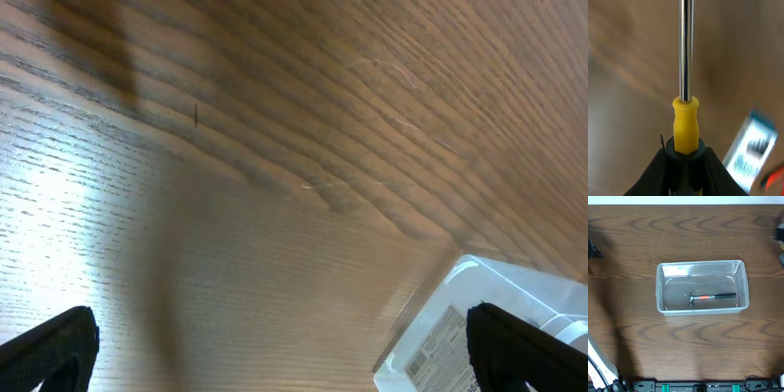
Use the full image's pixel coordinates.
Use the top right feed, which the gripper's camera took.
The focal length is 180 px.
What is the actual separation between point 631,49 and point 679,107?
0.759 ft

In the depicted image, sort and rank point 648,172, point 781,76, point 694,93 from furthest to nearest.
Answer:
point 781,76 → point 694,93 → point 648,172

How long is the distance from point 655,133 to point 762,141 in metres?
0.216

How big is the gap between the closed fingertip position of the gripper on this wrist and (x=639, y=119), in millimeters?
212

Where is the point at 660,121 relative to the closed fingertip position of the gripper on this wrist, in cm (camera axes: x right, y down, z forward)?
(-4.2, 0.6, 21.1)

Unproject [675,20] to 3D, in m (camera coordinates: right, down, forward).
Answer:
(-0.018, -0.131, 0.296)

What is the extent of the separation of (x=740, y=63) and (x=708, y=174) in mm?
311

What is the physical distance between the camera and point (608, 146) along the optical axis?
0.281 m

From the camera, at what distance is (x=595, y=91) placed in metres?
0.267

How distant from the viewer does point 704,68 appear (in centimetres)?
32.3

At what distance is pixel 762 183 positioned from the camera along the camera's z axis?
39.7cm

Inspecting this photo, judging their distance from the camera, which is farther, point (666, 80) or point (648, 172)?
point (666, 80)

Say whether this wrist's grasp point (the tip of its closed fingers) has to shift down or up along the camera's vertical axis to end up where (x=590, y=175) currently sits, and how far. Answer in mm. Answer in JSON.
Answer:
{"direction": "down", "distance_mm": 89}

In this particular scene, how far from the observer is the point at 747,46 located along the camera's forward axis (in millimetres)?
349

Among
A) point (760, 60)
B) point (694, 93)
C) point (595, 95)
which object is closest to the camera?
point (595, 95)

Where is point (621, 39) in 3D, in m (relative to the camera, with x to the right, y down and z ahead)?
(-0.101, -0.091, 0.271)

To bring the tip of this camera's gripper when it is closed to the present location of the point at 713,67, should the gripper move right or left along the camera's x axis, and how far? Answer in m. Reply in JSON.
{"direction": "right", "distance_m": 0.054}

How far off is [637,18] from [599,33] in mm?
62

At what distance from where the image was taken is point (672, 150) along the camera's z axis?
8.4cm

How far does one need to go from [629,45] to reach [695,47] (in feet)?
0.374

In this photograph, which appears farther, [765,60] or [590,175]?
[765,60]

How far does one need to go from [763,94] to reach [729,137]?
0.117 meters

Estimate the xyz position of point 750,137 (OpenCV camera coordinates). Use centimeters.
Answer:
(12.7, 7.6, 34.8)

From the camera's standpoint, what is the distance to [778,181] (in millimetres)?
414

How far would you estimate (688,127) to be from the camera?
80mm

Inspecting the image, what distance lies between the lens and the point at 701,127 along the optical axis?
1.092 feet

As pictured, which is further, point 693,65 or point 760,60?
point 760,60
